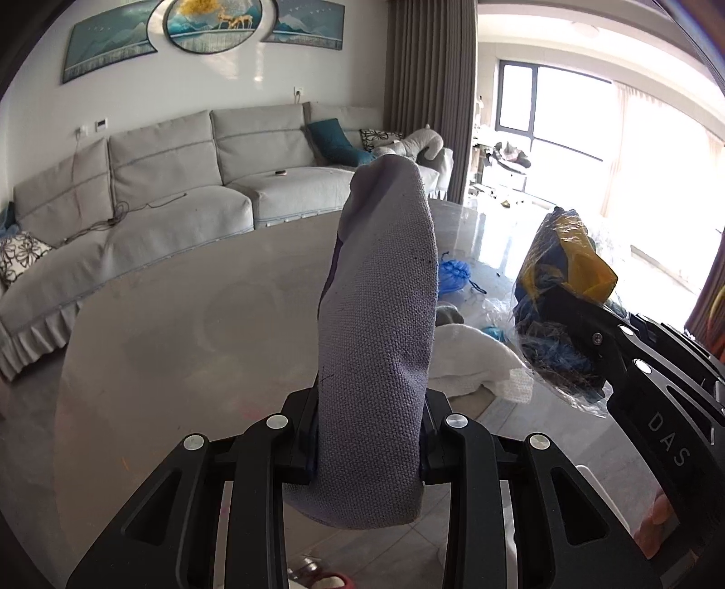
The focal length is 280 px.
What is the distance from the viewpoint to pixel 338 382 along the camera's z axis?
0.253 ft

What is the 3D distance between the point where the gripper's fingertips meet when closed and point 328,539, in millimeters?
163

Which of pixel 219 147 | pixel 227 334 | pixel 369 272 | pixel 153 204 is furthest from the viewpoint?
pixel 219 147

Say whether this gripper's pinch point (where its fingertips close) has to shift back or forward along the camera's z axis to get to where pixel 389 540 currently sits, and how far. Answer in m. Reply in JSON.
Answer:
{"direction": "forward", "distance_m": 0.041}

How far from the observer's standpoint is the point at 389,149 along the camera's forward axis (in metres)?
1.813

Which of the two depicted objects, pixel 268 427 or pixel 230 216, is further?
pixel 230 216

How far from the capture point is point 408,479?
64 mm

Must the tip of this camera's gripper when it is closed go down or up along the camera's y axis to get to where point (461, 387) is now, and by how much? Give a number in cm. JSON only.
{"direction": "down", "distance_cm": 6.4}

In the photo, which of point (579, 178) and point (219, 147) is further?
point (579, 178)

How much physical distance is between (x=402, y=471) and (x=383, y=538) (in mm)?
187

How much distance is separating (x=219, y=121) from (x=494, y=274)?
1847 mm

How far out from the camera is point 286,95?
1.684 m

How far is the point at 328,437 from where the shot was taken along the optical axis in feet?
0.233

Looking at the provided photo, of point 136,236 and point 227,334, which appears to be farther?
point 136,236

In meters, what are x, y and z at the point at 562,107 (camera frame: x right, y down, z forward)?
(2.628, -2.593, 2.277)

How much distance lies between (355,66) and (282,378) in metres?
2.770

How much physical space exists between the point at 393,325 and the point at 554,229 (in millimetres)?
117

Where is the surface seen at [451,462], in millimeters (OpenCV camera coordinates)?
(23, 42, 62)

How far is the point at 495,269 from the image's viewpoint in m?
0.552

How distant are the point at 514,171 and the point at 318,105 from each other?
7.909 ft

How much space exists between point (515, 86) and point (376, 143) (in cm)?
281.5

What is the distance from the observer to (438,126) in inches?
80.49

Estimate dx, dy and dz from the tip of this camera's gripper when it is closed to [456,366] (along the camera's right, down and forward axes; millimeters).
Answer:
(111, 41, 186)

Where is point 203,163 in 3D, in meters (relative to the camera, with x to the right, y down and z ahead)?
(-0.977, -0.850, 1.333)

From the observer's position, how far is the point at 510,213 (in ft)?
8.572

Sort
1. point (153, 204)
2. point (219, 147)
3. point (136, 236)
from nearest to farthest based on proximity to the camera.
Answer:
point (136, 236) → point (153, 204) → point (219, 147)

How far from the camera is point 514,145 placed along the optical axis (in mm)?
2758
